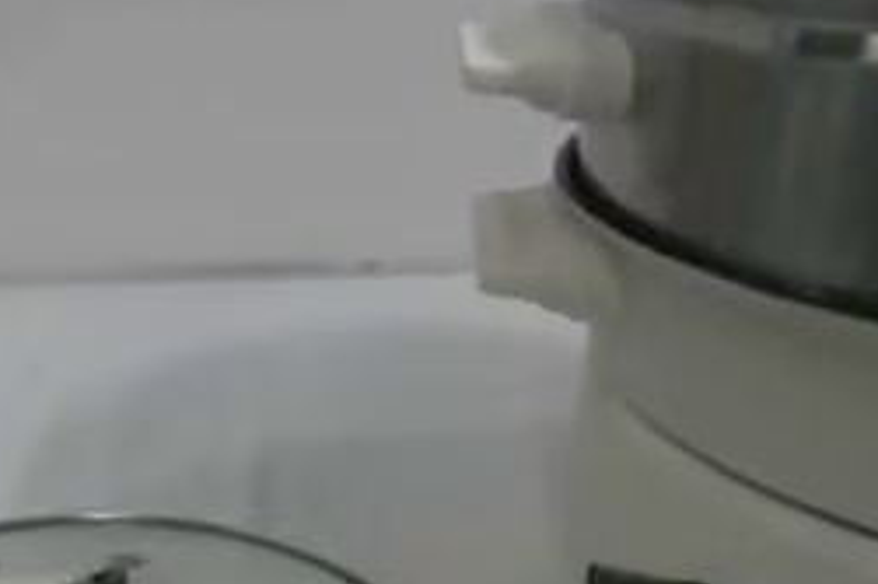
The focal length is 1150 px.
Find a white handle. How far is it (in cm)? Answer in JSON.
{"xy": [543, 54], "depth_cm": 31.8}
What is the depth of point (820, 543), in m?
0.288
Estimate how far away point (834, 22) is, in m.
0.241
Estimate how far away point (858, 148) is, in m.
0.246
